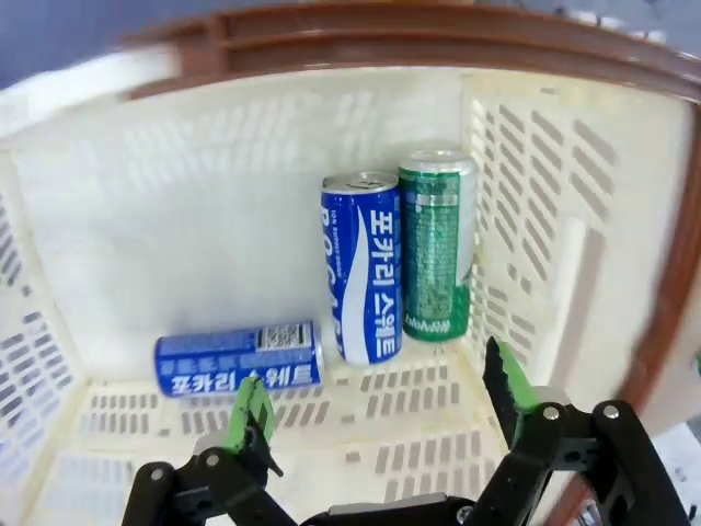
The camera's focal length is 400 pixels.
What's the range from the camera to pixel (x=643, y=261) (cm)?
Around 11 cm
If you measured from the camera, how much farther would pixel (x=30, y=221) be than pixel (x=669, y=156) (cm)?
Around 17 cm
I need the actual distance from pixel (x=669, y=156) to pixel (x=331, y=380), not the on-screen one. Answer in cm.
Around 29 cm
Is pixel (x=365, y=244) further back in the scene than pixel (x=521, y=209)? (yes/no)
Yes
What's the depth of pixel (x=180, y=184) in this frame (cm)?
Around 26 cm
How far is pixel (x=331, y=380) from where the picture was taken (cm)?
Around 32 cm
